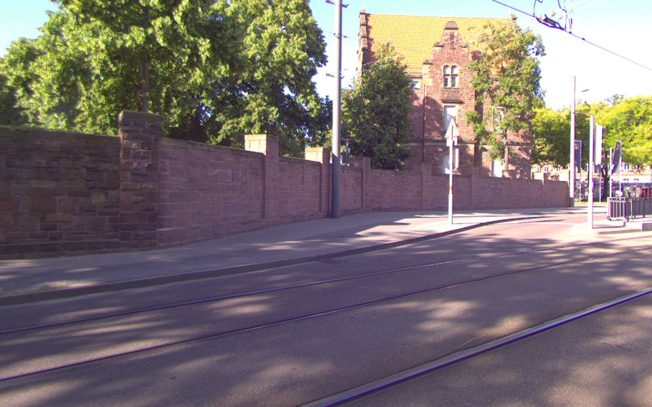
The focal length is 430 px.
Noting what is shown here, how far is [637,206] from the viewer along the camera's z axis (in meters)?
21.3

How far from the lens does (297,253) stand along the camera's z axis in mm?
8895

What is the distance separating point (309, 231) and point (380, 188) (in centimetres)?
1077

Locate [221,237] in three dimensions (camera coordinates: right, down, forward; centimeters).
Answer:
(-251, 79, 1046)

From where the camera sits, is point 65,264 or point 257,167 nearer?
point 65,264

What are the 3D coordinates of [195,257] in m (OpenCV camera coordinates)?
(-2.45, 0.96, 8.20)

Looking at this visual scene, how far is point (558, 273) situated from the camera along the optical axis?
7550 mm

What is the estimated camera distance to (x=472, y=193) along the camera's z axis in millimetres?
27271

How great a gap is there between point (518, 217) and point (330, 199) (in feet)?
31.4

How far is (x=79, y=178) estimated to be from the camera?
28.0 ft

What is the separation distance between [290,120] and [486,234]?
22909 mm

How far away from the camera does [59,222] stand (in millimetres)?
8422

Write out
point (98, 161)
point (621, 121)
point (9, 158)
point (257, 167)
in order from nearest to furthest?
point (9, 158)
point (98, 161)
point (257, 167)
point (621, 121)

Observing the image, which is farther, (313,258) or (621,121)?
(621,121)

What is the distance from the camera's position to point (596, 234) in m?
13.9

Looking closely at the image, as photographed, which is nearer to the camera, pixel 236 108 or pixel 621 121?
pixel 236 108

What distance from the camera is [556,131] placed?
191 feet

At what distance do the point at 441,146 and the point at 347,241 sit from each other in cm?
3481

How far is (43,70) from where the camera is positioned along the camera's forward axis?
14546 mm

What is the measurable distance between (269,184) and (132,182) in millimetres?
4838

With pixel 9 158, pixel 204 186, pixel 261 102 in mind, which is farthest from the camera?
pixel 261 102

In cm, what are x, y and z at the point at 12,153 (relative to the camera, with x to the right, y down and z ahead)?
(-571, -88, 801)

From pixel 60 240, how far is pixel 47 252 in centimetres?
28
